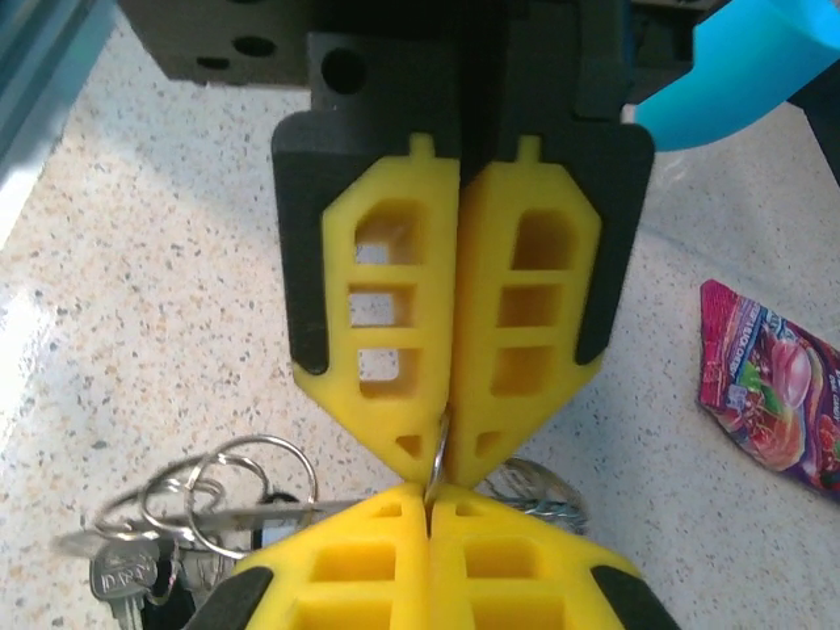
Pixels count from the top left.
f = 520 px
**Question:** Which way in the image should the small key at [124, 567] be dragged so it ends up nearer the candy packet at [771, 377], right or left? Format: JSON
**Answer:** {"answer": "right"}

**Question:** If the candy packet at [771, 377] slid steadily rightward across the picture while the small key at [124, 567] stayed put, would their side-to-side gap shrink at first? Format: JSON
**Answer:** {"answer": "no"}

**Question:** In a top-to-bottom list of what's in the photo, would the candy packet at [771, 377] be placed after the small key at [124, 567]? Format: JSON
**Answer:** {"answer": "no"}

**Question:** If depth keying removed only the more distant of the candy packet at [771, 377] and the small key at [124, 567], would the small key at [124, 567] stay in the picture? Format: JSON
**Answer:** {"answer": "yes"}

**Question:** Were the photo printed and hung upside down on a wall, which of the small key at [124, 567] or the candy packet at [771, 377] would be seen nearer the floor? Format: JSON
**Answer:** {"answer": "the candy packet"}

